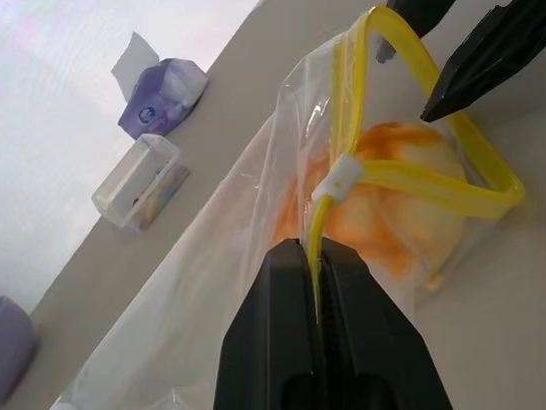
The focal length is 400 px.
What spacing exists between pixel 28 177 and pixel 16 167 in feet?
0.086

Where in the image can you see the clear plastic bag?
(239, 278)

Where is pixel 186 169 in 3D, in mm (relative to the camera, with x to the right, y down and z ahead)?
(-93, -38, 427)

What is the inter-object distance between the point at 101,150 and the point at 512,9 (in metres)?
0.785

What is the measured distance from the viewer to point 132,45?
1.906 feet

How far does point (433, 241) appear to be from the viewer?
0.149 meters

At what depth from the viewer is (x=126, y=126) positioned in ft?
2.018

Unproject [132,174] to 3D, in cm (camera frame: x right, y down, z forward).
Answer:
(-17.4, -3.7, 48.7)

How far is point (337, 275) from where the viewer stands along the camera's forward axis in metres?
0.075

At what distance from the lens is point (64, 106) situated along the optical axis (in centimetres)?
74.2

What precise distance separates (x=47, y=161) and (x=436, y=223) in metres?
0.775

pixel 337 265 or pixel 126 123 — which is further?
pixel 126 123

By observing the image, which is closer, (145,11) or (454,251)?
(454,251)

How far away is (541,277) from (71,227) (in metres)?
0.817

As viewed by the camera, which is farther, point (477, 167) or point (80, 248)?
point (80, 248)

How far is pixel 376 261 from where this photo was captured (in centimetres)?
15.2

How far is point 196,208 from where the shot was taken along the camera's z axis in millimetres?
354

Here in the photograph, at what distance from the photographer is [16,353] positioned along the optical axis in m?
0.401
